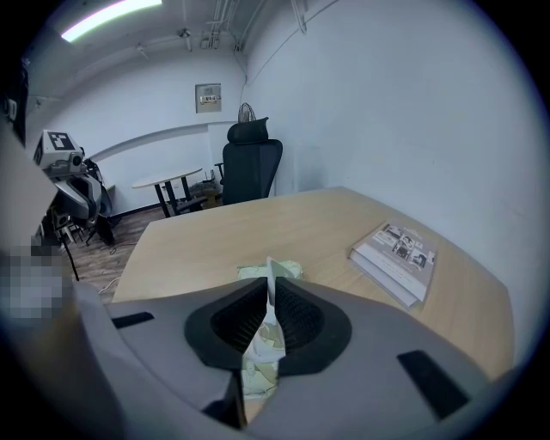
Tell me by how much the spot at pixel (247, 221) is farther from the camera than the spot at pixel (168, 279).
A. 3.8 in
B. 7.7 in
B.
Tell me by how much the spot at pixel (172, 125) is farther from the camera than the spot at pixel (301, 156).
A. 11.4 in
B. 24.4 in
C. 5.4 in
B.
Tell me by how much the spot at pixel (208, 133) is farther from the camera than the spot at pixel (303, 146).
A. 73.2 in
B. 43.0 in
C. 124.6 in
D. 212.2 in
B.
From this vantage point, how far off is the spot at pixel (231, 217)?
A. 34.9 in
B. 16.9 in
B.
